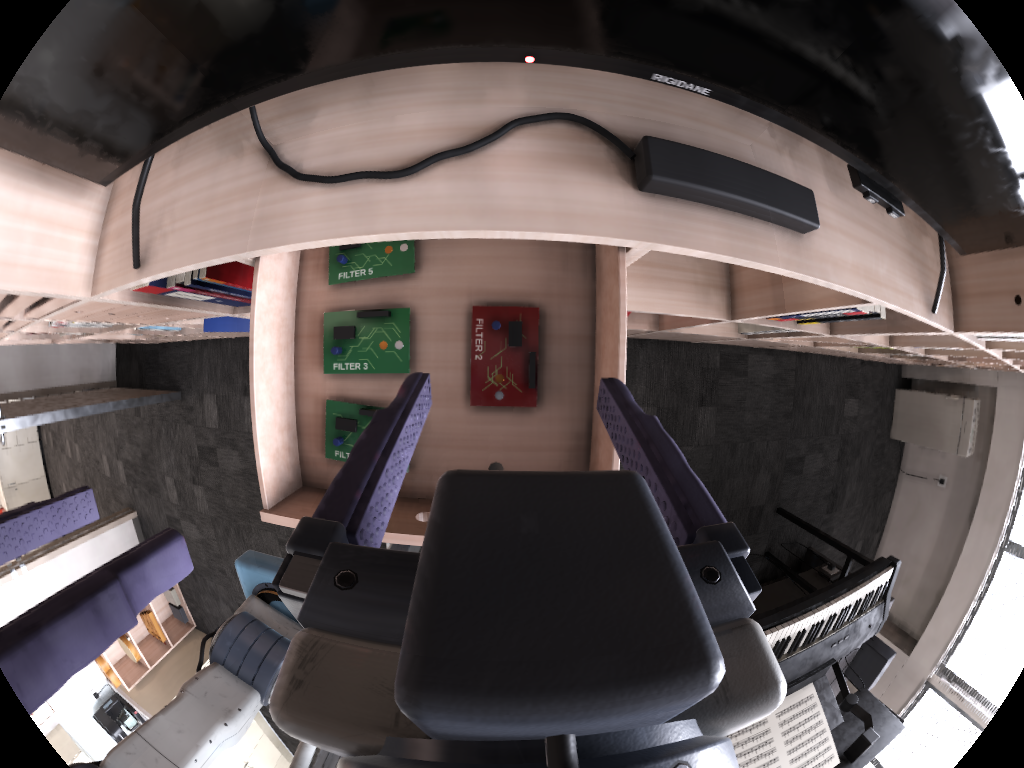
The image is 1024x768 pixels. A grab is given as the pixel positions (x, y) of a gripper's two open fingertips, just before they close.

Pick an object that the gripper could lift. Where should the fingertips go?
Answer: [[459, 356], [549, 357]]

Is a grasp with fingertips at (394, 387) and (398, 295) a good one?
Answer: Yes

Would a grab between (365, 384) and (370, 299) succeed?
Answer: Yes

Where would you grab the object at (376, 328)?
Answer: [[366, 383], [367, 300]]

